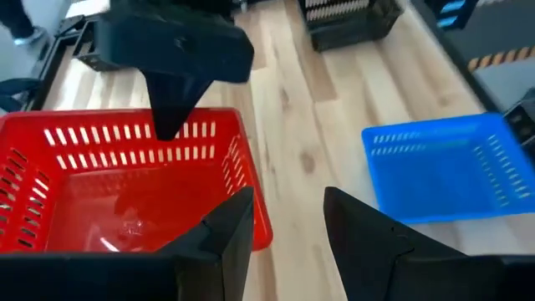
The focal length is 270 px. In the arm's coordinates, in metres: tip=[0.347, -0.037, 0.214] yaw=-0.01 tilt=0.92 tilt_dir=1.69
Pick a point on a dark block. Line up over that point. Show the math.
Dark block: at (171, 50)
Where the gripper would land: (314, 278)
Offset right in the image ≈ -0.060 m
Offset up in the image ≈ 0.080 m
Image right, in the arm's axes = (cos(yaw), sin(yaw)) = (cos(-0.01), sin(-0.01)) = (1.000, -0.010)
Image up, in the arm's axes = (-sin(yaw), cos(yaw)) = (0.010, 1.000)
Move = offset right · image right + offset up · image up = -0.060 · (1.000, -0.010) + 0.080 · (0.010, 1.000) = (-0.059, 0.081) m
Goal = tip + move = (0.347, -0.037) + (-0.059, 0.081) = (0.288, 0.044) m
Distance to move = √((-0.059)² + 0.081²) = 0.100 m
Lined up to begin with (within 0.02 m)? 0.100 ≥ 0.02, so no
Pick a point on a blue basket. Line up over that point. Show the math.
Blue basket: at (452, 167)
Where the gripper would land: (314, 278)
Offset right in the image ≈ 0.183 m
Offset up in the image ≈ 0.123 m
Image right, in the arm's axes = (cos(yaw), sin(yaw)) = (cos(-0.01), sin(-0.01)) = (1.000, -0.010)
Image up, in the arm's axes = (-sin(yaw), cos(yaw)) = (0.010, 1.000)
Move = offset right · image right + offset up · image up = 0.183 · (1.000, -0.010) + 0.123 · (0.010, 1.000) = (0.184, 0.121) m
Goal = tip + move = (0.347, -0.037) + (0.184, 0.121) = (0.531, 0.084) m
Distance to move = √(0.184² + 0.121²) = 0.220 m
Lined up to begin with (within 0.02 m)? 0.220 ≥ 0.02, so no
